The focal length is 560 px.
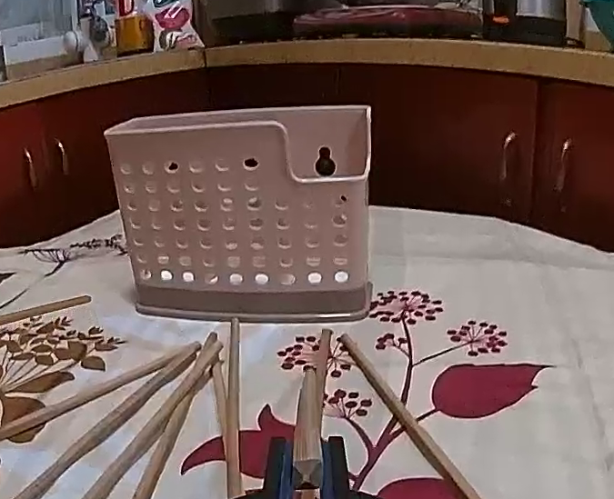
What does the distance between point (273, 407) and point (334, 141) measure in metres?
0.202

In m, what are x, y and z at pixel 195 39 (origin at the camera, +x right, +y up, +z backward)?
(-0.279, 0.537, -1.334)

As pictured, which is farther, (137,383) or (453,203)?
(453,203)

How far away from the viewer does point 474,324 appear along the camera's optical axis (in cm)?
39.1

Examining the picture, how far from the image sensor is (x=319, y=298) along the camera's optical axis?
403 mm

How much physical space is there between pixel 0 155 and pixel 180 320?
66.1cm

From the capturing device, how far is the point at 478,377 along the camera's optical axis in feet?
1.083

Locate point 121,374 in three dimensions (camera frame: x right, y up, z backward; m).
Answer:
(-0.124, -0.081, -0.354)

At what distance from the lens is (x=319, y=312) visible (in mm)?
407

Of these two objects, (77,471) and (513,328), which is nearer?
(77,471)

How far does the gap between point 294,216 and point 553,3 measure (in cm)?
70.1

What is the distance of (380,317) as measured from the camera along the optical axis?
409mm

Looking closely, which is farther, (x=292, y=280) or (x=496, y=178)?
(x=496, y=178)

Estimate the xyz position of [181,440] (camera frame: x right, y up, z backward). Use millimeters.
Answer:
(-70, -104, -291)

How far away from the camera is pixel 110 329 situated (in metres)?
0.414

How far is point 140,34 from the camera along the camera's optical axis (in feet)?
4.484

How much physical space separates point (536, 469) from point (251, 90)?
940mm

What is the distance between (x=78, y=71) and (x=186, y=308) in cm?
71.6

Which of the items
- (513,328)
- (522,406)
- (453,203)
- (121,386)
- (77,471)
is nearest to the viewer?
(77,471)

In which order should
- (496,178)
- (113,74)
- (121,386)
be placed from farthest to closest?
(113,74)
(496,178)
(121,386)

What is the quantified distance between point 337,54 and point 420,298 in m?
0.581

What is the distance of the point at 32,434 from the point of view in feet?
0.971

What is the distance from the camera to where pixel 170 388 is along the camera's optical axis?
337mm
